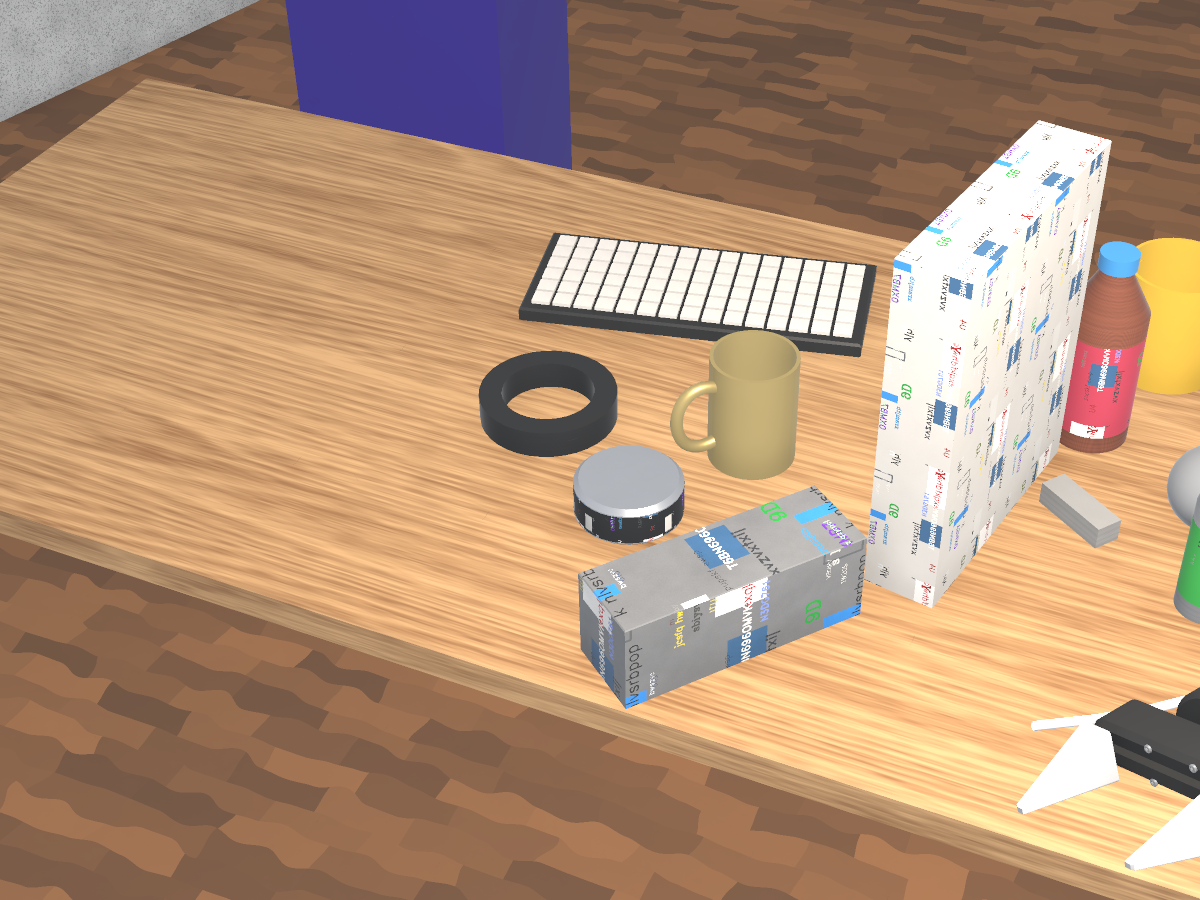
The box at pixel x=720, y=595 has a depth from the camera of 1.23 metres.
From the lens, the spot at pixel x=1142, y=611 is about 1.32 metres away.
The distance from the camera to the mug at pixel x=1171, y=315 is 1.47 metres.
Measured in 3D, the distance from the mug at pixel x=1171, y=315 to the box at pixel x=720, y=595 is 0.49 metres.
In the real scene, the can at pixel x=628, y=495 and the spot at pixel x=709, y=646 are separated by 0.16 metres, point to point.
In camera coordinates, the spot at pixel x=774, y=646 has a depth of 1.29 metres.
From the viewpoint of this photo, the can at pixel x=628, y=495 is 1.38 metres away.
